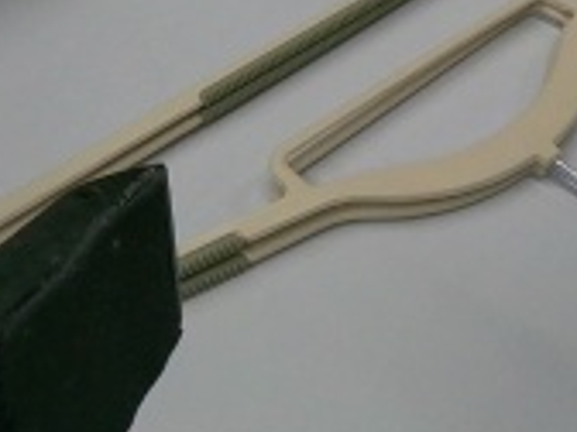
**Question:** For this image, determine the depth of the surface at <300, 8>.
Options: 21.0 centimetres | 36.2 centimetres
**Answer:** 36.2 centimetres

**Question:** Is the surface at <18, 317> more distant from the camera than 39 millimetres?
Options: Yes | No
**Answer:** Yes

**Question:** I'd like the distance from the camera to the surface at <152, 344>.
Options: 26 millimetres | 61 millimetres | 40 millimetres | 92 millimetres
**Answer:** 92 millimetres

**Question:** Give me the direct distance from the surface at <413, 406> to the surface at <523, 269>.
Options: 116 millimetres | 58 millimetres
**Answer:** 58 millimetres

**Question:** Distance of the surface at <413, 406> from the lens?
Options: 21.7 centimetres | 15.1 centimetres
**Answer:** 21.7 centimetres

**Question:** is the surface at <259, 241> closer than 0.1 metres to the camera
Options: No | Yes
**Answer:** No

